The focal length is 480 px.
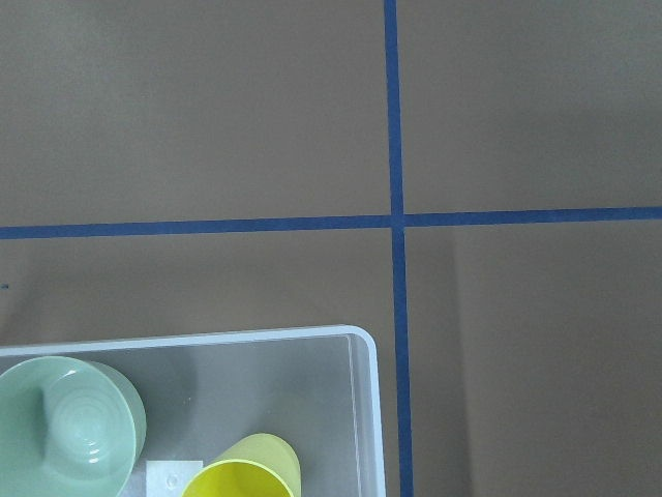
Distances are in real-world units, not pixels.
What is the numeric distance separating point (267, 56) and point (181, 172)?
115 millimetres

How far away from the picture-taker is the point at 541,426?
36.0 centimetres

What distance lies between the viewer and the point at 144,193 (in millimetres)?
383

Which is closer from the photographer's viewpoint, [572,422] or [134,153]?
[572,422]

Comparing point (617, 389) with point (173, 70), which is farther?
point (173, 70)

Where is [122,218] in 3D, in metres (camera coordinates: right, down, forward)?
(-0.166, -0.026, 0.383)

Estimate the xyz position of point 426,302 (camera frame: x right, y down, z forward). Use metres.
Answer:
(0.073, 0.039, 0.369)

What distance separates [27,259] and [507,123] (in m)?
0.40

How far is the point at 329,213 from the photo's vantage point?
376mm

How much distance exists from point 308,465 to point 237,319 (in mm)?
124

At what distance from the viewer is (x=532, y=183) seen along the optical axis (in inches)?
14.56

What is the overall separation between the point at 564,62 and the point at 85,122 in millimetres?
383

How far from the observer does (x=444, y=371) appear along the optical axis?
1.200 ft

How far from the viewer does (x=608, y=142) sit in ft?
1.21

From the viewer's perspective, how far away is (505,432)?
0.36 metres

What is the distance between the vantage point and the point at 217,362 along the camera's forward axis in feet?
1.22

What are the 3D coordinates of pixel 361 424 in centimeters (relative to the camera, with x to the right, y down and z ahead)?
(2.2, 12.9, 36.0)

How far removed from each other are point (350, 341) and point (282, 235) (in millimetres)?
97

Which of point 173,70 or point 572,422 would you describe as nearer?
point 572,422

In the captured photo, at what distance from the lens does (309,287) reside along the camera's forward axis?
14.71 inches

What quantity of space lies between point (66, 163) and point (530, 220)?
369 millimetres
